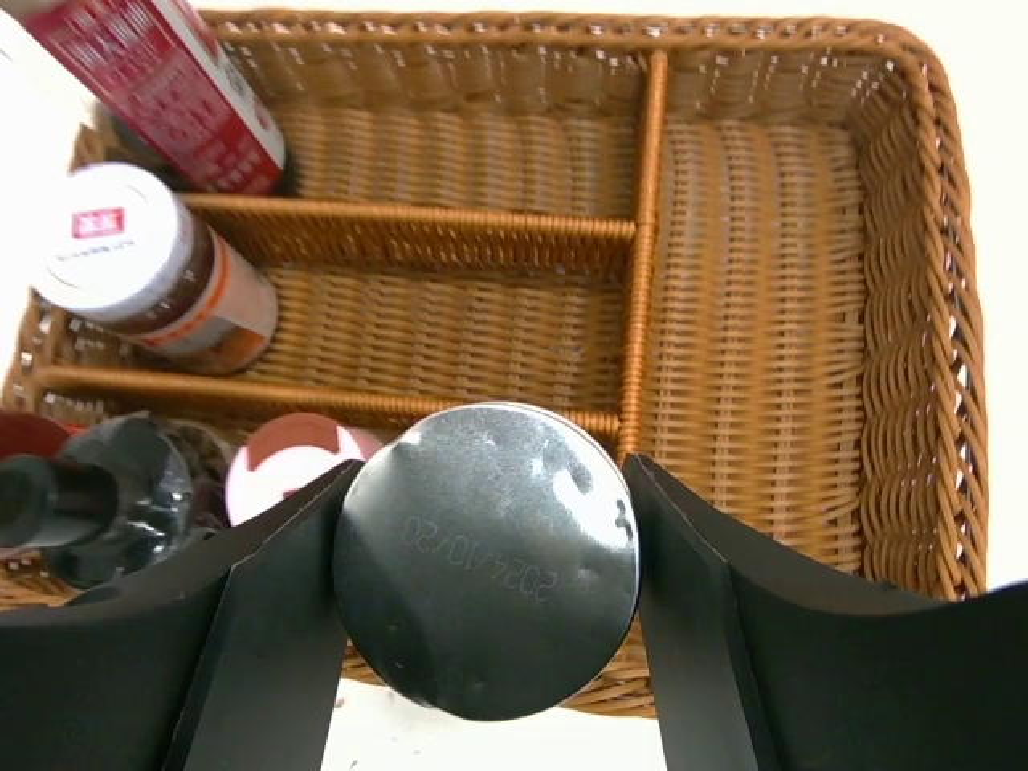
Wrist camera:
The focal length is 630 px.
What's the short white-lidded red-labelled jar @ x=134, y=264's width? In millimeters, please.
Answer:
About 58 millimeters.
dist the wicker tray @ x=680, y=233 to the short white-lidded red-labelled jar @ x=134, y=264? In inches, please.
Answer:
roughly 9.5 inches
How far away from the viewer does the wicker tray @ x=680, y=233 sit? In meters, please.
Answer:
Maybe 0.318 meters.
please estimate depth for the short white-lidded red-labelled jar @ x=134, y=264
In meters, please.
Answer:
Close to 0.232 meters.
